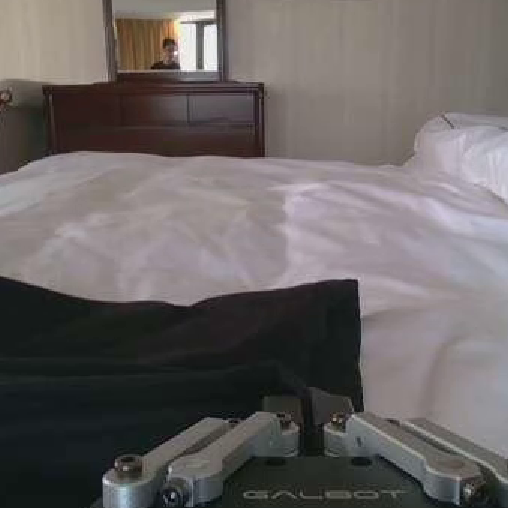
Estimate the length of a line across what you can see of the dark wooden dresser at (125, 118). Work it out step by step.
Actual size ≈ 114.6 cm
Opposite edges: (48, 118), (262, 118)
Apparent size = 262 − 48 = 214 px
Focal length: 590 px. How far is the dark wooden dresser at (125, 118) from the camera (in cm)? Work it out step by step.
Distance = focal length × actual size ÷ apparent size = 590 × 114.6 ÷ 214 = 316.0 cm
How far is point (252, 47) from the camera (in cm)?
345.6
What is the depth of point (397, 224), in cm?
71.9
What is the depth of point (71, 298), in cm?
45.4
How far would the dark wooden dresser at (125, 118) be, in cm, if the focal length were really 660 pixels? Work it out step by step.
Distance = focal length × actual size ÷ apparent size = 660 × 114.6 ÷ 214 = 353.4 cm
